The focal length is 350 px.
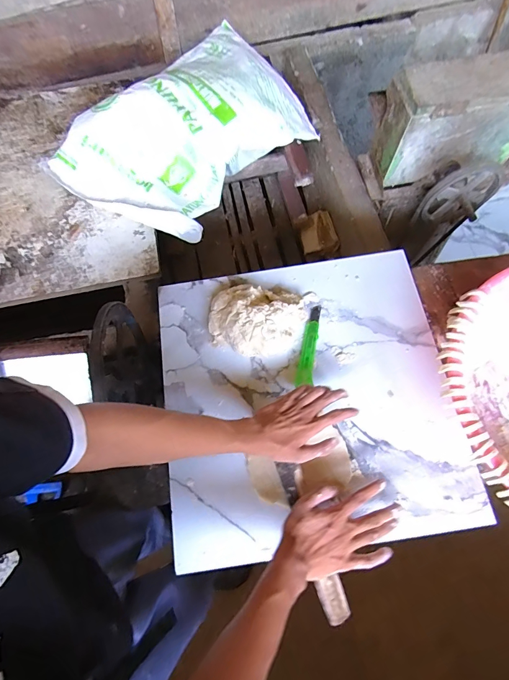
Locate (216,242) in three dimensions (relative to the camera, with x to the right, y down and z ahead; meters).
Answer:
(-0.126, -0.328, 1.186)

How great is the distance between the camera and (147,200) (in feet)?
3.184

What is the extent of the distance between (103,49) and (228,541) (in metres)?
1.540

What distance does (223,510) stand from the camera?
0.565m

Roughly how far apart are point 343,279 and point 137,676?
720 millimetres

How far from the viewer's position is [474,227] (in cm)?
173.0

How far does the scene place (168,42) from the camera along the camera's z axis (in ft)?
4.063

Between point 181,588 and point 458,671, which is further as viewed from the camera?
point 458,671

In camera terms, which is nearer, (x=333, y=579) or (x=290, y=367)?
(x=333, y=579)

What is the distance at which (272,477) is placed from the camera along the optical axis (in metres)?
0.566

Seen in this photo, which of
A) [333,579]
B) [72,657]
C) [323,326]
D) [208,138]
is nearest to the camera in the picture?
[72,657]

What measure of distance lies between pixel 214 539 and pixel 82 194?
89.1 cm

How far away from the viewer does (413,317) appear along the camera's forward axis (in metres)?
0.663

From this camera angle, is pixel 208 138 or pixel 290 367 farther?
pixel 208 138

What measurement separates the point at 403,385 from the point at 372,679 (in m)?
1.320

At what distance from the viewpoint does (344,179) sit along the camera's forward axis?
1.071 metres

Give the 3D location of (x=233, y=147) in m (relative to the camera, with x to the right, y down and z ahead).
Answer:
(-0.057, -0.508, 0.935)

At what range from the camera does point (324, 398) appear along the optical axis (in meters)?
0.539

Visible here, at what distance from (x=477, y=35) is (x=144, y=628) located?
7.313 ft

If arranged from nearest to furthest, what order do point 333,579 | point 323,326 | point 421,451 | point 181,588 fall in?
point 333,579 < point 421,451 < point 323,326 < point 181,588

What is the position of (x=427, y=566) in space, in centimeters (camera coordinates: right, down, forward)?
(66.9, 87.6, 137.0)

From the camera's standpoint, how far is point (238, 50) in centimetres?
104.6

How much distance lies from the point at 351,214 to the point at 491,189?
37.4cm
